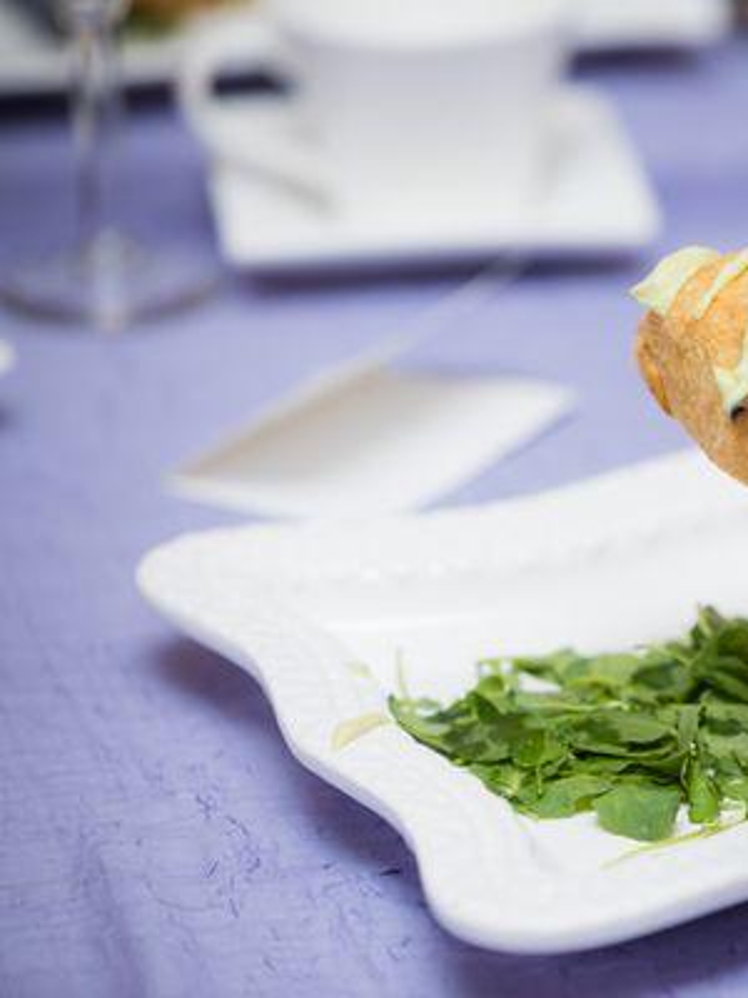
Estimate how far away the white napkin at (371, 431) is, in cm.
109.5
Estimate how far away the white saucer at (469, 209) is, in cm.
121.7
